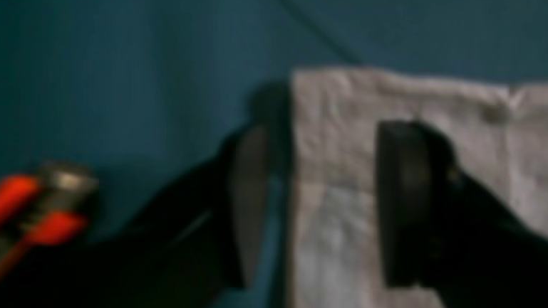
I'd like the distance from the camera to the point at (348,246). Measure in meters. 0.148 m.
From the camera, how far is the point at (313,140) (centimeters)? 14.6 cm.
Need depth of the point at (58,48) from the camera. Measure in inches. 6.7 in.
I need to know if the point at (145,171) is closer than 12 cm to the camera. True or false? False.
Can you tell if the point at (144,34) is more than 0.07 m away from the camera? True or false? True.
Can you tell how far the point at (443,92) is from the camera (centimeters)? 13.3 cm.
